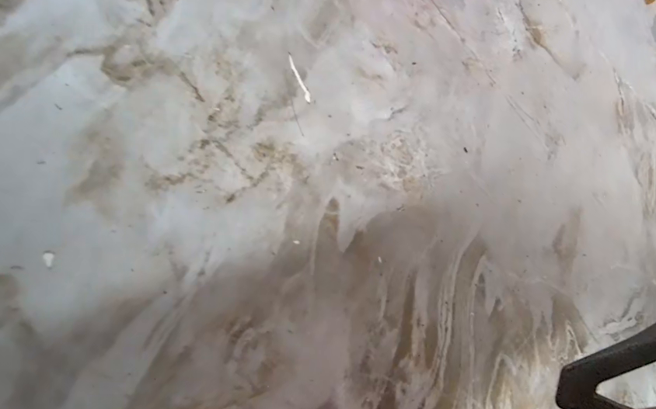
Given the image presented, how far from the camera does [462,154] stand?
0.280 metres

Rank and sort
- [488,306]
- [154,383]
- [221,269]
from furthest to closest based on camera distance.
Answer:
[488,306] > [221,269] > [154,383]

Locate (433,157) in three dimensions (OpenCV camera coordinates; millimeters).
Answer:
(55, -21, 264)

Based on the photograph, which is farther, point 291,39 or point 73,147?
point 291,39

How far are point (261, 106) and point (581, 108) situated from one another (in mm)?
274

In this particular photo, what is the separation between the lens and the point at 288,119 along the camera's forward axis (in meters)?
0.221

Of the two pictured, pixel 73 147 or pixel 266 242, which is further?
pixel 266 242

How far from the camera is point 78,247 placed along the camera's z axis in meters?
0.169

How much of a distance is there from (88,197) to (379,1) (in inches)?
6.42

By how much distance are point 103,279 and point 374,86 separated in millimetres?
140

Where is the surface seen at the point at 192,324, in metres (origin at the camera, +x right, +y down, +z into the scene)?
(-0.041, 0.037, 0.179)

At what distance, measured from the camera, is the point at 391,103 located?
0.257m

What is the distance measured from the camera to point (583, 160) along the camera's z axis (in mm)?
360

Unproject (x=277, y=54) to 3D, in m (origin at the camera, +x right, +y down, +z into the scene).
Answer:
(-0.017, -0.054, 0.227)

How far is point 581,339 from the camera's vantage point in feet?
0.994

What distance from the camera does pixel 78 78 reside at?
0.602 ft

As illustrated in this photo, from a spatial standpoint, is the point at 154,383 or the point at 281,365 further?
the point at 281,365

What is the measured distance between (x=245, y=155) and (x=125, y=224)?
4.8 centimetres

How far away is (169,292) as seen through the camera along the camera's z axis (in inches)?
7.01

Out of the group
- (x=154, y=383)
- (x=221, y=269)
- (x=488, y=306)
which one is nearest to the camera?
(x=154, y=383)

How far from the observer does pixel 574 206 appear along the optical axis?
0.337m

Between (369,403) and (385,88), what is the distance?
0.137 meters

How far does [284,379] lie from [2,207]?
0.300 feet
